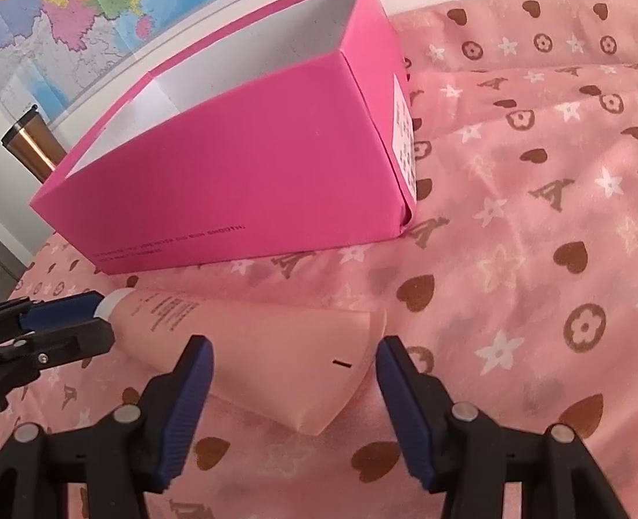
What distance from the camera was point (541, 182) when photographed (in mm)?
165

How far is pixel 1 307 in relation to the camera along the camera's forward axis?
16.8 cm

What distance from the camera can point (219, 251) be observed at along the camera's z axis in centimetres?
23.0

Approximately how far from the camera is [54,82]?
17.73 inches

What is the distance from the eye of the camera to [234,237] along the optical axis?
0.215 metres

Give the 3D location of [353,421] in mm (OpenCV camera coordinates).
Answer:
(15, 64, 132)

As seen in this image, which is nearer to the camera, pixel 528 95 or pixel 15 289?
pixel 528 95

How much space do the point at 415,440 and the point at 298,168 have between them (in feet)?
0.410

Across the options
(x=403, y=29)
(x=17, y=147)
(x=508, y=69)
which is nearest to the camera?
(x=508, y=69)

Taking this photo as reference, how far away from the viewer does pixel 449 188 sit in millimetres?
195

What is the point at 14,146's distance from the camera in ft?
1.274

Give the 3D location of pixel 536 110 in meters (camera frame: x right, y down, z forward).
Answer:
(0.150, -0.099, 0.195)

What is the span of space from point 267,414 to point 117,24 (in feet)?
1.695

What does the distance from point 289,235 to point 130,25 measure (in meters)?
0.414

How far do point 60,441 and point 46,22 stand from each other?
0.635m

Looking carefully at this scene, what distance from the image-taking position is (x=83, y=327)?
0.143 m

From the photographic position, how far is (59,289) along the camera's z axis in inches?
13.22

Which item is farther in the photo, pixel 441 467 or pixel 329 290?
pixel 329 290

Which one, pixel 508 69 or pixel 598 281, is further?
pixel 508 69

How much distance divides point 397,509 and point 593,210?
0.528 ft

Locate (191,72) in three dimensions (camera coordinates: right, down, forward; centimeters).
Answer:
(-14.9, -22.3, 36.5)

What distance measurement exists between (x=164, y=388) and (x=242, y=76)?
1.232ft

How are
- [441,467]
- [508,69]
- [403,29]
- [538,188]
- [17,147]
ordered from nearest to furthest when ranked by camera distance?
1. [441,467]
2. [538,188]
3. [508,69]
4. [403,29]
5. [17,147]
